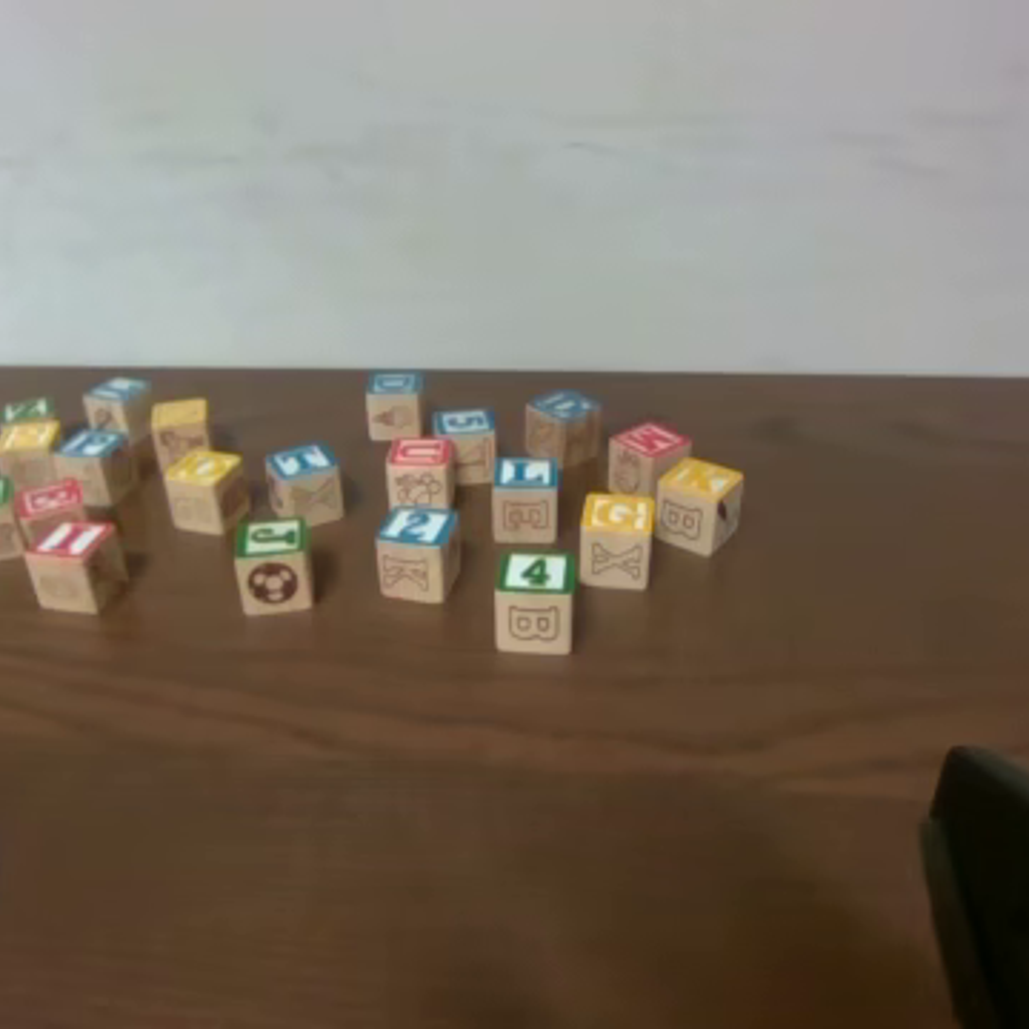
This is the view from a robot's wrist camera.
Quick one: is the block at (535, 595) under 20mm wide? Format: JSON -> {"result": false}
